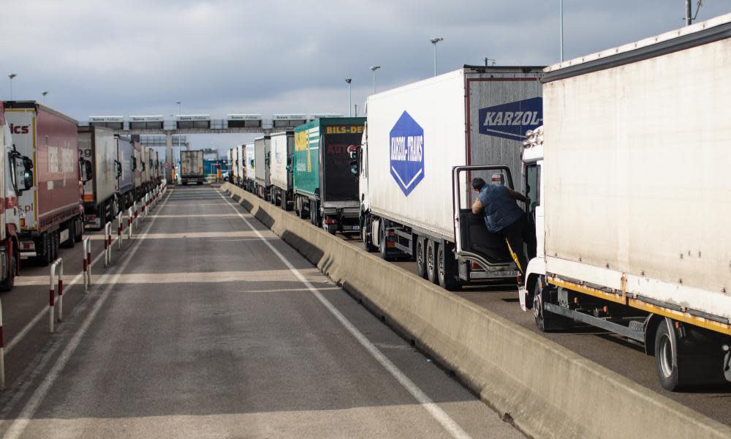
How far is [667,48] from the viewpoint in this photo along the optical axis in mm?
9625

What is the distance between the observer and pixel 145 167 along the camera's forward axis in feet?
241

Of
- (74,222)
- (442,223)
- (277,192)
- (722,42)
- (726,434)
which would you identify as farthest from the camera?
(277,192)

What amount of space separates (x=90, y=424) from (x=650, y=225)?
5.64 metres

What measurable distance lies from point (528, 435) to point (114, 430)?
11.8ft

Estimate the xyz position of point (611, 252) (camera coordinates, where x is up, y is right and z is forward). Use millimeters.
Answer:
(-361, 2672, 11094)

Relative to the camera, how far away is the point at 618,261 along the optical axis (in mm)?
10938

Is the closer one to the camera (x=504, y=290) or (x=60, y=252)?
(x=504, y=290)

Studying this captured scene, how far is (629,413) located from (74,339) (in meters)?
9.28

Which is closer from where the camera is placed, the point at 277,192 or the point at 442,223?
the point at 442,223

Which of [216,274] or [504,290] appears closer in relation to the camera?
[504,290]

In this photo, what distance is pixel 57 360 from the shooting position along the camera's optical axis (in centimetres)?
1251

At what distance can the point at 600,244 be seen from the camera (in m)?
11.4

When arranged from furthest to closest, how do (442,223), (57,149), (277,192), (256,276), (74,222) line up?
1. (277,192)
2. (74,222)
3. (57,149)
4. (256,276)
5. (442,223)

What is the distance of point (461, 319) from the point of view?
37.5 feet

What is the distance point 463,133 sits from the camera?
54.9ft

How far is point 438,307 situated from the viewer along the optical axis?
41.2 ft

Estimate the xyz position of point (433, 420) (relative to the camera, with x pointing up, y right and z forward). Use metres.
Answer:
(-1.79, 0.60, 9.13)

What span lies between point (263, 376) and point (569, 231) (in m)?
4.06

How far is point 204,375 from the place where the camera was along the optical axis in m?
11.4

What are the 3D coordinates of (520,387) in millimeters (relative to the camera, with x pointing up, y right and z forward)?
(-1500, 1389, 9133)

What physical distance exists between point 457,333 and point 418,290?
225cm

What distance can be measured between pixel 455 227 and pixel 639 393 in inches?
395
